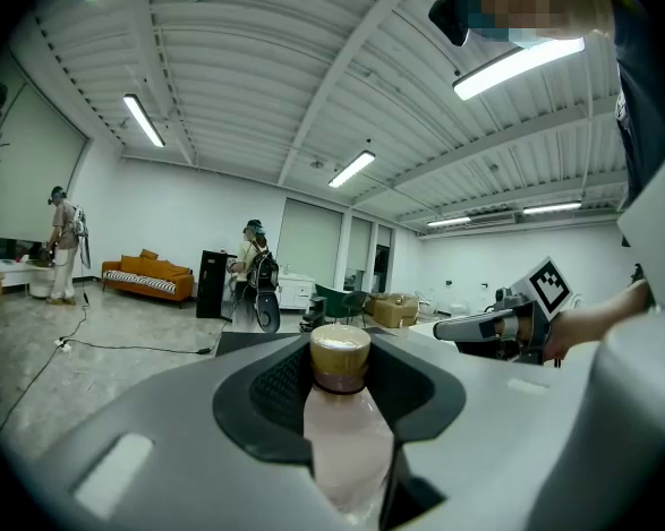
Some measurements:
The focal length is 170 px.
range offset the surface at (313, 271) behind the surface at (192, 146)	6.1 feet
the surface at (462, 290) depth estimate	13.6 feet
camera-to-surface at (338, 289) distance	13.8 feet
